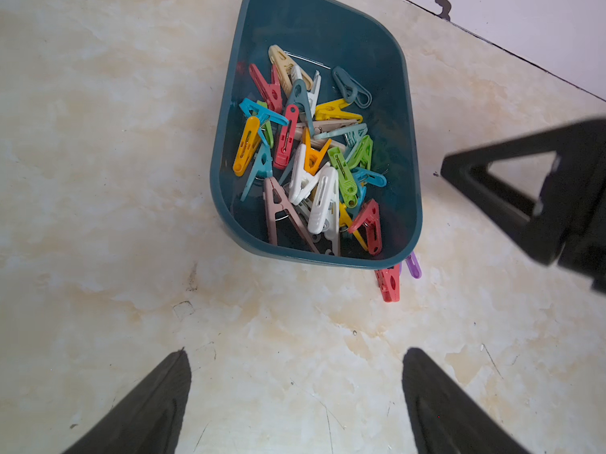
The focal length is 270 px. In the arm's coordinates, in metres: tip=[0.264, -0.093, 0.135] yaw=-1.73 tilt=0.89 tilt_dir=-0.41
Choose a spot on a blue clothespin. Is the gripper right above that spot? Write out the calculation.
Blue clothespin: at (264, 113)
Where the gripper would land: (243, 351)
Offset right in the image ≈ 0.003 m
Offset up in the image ≈ 0.182 m
Image right, in the arm's axes = (cos(yaw), sin(yaw)) = (cos(-1.73), sin(-1.73)) = (-0.159, -0.987)
Image up, in the arm's axes = (-sin(yaw), cos(yaw)) = (0.987, -0.159)
Move = offset right × image right + offset up × image up = 0.003 × (-0.159, -0.987) + 0.182 × (0.987, -0.159) = (0.179, -0.032) m
New position = tip + move = (0.264, -0.093) + (0.179, -0.032) = (0.443, -0.125) m
Distance to move = √(0.179² + (-0.032)²) = 0.182 m
Lined up (within 0.02 m)? 0.182 ≥ 0.02, so no
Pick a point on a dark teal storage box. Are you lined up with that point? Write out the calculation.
Dark teal storage box: at (288, 17)
Where the gripper would land: (243, 351)
Offset right in the image ≈ 0.021 m
Offset up in the image ≈ 0.290 m
Image right, in the arm's axes = (cos(yaw), sin(yaw)) = (cos(-1.73), sin(-1.73)) = (-0.159, -0.987)
Image up, in the arm's axes = (-sin(yaw), cos(yaw)) = (0.987, -0.159)
Move = offset right × image right + offset up × image up = 0.021 × (-0.159, -0.987) + 0.290 × (0.987, -0.159) = (0.283, -0.067) m
New position = tip + move = (0.264, -0.093) + (0.283, -0.067) = (0.547, -0.160) m
Distance to move = √(0.283² + (-0.067)²) = 0.291 m
Lined up (within 0.02 m)? 0.291 ≥ 0.02, so no
